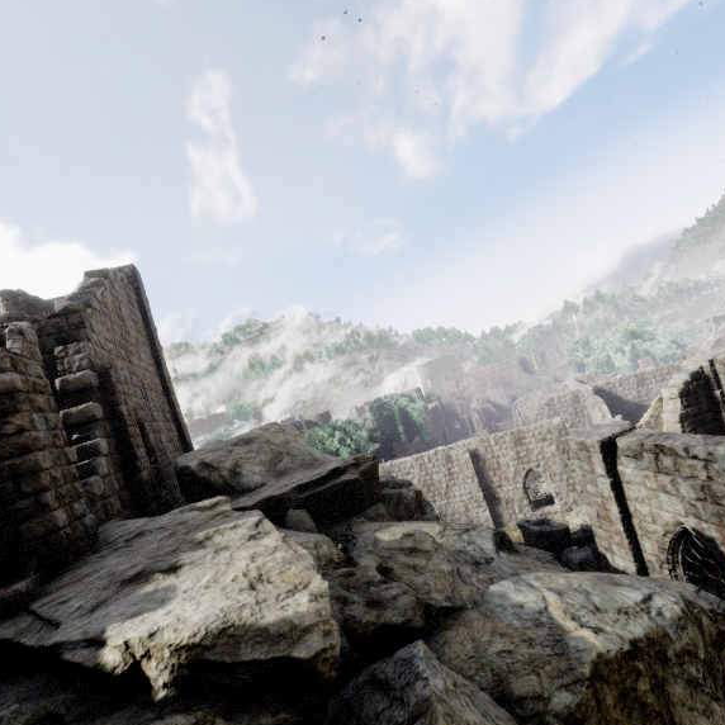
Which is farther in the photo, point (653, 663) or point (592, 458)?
point (592, 458)

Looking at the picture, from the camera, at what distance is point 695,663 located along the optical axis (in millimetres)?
4749

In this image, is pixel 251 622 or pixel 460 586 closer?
pixel 251 622

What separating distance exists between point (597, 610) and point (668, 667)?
2.86ft

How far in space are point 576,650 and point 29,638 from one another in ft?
20.9

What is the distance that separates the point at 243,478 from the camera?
12.9 meters

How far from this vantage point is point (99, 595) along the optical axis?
508cm

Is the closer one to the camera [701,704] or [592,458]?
[701,704]

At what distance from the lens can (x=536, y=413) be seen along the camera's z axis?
3592cm

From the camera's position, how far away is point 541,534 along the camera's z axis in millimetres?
14851

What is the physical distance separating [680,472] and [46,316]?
16707 millimetres

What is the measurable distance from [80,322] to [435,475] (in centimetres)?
2426

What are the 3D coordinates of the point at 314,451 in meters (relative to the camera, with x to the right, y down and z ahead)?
(-2.01, 3.93, 17.43)

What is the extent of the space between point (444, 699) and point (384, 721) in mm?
589

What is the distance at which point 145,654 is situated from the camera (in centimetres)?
357

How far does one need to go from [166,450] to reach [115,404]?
619 centimetres

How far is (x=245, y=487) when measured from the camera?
12609mm

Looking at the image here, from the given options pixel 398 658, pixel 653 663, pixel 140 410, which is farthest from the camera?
pixel 140 410

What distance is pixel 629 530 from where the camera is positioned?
1030cm

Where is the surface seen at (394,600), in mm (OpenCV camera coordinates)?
(497, 3584, 5916)

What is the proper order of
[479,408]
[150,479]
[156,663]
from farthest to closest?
[479,408], [150,479], [156,663]

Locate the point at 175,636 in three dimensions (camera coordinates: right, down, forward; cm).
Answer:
(-165, 245, 354)

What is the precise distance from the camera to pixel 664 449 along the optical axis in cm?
884
